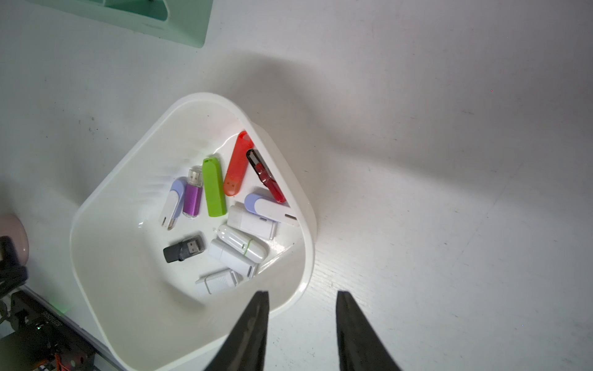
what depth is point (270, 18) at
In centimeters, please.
Around 19.3 centimeters.
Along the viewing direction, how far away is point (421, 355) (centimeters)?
Around 18.2 centimeters.
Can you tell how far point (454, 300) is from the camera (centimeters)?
Around 17.1 centimeters.
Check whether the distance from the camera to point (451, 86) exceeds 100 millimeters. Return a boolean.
True
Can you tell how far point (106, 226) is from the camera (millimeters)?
Around 228 millimeters.
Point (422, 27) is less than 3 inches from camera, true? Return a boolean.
False
